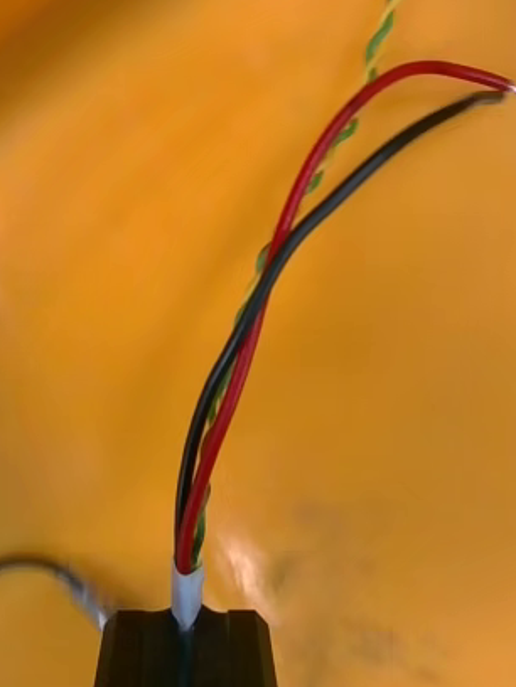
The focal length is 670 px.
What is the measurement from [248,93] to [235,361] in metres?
0.044

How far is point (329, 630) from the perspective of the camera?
14.4 centimetres

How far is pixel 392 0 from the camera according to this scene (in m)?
0.098

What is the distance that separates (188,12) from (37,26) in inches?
0.89

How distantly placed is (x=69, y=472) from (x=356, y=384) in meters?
0.055

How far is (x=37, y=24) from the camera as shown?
0.094 meters

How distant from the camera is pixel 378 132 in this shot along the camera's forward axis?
0.347 feet

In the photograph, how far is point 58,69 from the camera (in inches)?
3.82

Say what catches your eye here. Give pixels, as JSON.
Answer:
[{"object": "cable", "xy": [289, 243]}]

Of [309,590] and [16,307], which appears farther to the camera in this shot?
[309,590]

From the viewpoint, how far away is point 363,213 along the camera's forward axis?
110mm

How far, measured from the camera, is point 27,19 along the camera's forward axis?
92 millimetres

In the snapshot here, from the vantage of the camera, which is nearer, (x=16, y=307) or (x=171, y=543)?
(x=16, y=307)

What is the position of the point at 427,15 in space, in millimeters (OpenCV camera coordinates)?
(25, -49, 100)

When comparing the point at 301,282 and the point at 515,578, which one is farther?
the point at 515,578

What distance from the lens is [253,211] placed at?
0.108 m

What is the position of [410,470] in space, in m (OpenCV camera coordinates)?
(0.028, 0.024, 0.131)
